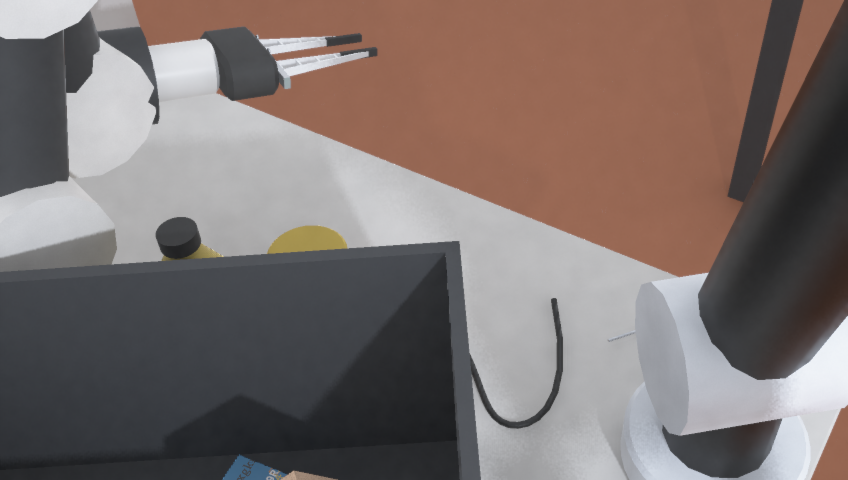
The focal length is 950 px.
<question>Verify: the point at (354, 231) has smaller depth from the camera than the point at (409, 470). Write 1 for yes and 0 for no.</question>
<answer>0</answer>
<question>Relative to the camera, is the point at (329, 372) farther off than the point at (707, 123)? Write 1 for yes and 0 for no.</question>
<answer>0</answer>
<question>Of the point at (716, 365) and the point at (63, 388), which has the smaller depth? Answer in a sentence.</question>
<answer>Between the point at (716, 365) and the point at (63, 388), the one more in the foreground is the point at (716, 365).</answer>
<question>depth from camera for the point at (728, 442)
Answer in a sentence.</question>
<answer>The estimated depth of the point at (728, 442) from the camera is 658 millimetres.</answer>
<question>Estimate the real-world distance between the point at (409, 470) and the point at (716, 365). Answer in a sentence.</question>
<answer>The real-world distance between the point at (409, 470) and the point at (716, 365) is approximately 268 millimetres.</answer>
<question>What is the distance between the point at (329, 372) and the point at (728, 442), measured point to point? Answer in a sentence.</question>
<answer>A straight line from the point at (329, 372) to the point at (728, 442) would be 285 millimetres long.</answer>
